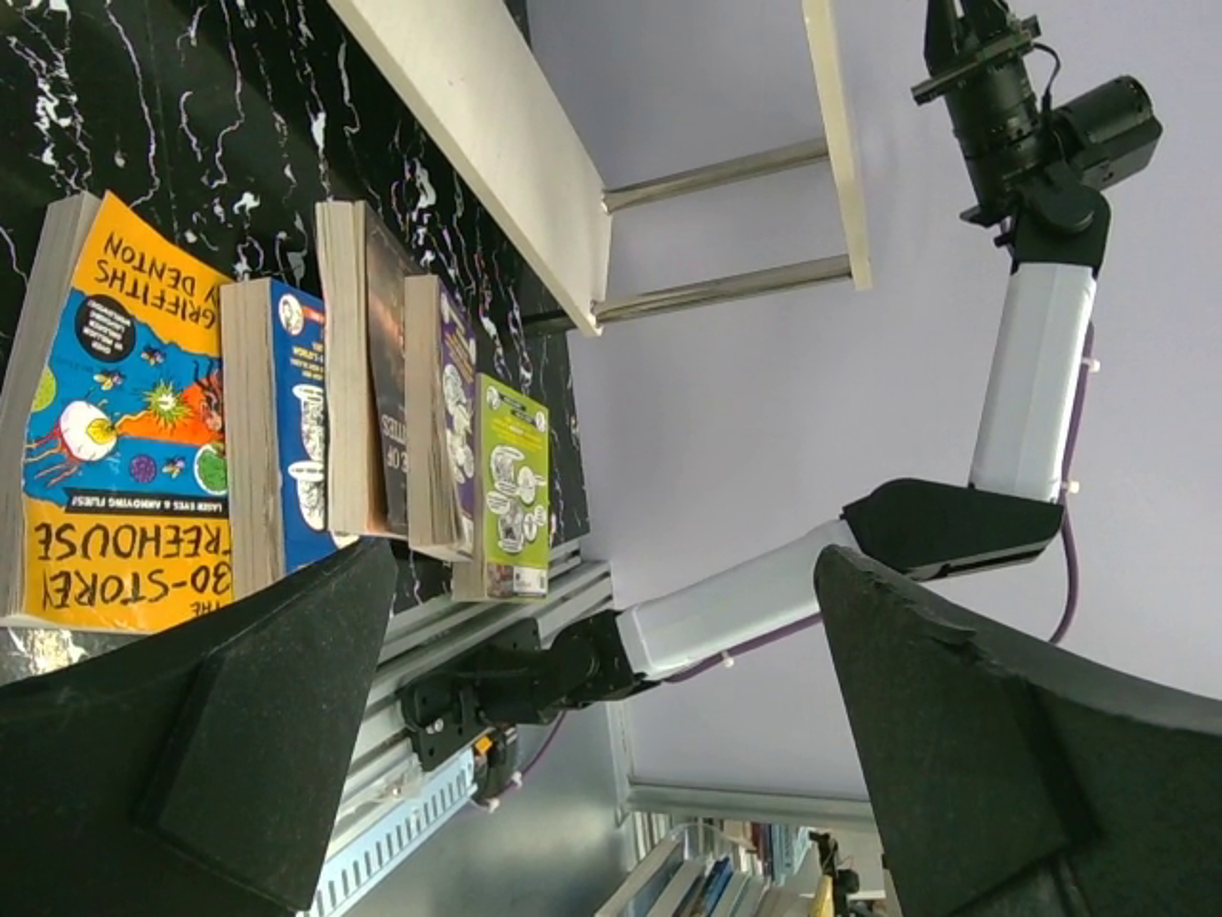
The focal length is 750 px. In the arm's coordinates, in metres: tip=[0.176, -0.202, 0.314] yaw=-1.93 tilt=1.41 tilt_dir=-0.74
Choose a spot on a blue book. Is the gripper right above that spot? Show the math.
Blue book: pixel (273, 323)
Spot straight below the gripper: left of the picture
Gap right in the picture ≈ 0.130 m
Gap up in the picture ≈ 0.165 m
Picture right, in the arm's axes = (cos(yaw), sin(yaw)) = (cos(-1.93), sin(-1.93)) = (-0.352, -0.936)
Picture up, in the arm's axes = (-sin(yaw), cos(yaw)) = (0.936, -0.352)
Move = gap right × picture right + gap up × picture up = 0.130 × (-0.352, -0.936) + 0.165 × (0.936, -0.352) = (0.109, -0.180) m
Goal = tip + move = (0.176, -0.202) + (0.109, -0.180) = (0.285, -0.382) m
Distance to move = √(0.109² + (-0.180)²) = 0.210 m
Lined up (within 0.02 m)? 0.210 ≥ 0.02, so no
